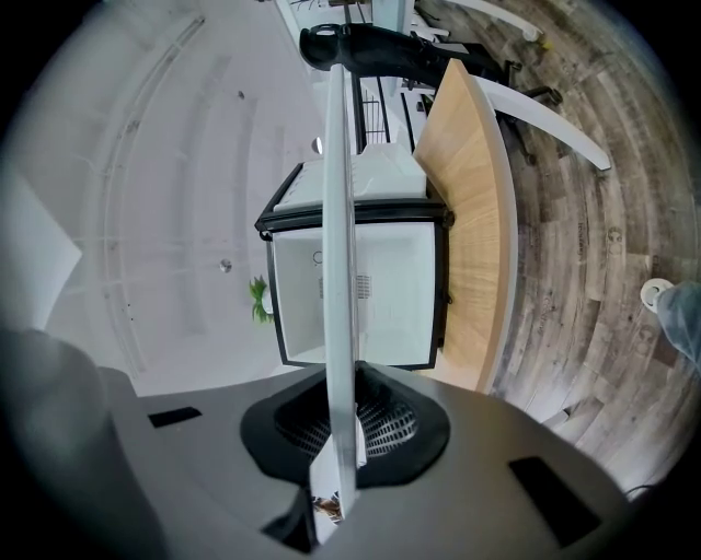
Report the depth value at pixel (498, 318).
roughly 0.22 meters
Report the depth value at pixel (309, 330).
roughly 0.57 meters
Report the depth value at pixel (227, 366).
roughly 2.05 meters
